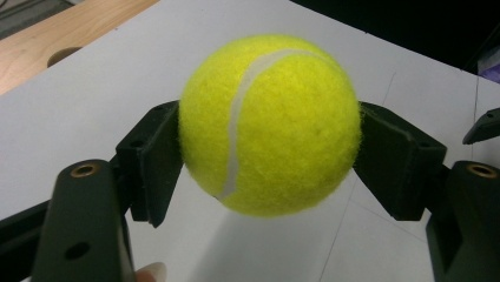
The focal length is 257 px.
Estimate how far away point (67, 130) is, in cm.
21.0
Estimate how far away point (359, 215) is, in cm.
20.1
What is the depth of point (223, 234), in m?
0.180
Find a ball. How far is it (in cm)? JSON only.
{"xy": [271, 124], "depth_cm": 7.6}
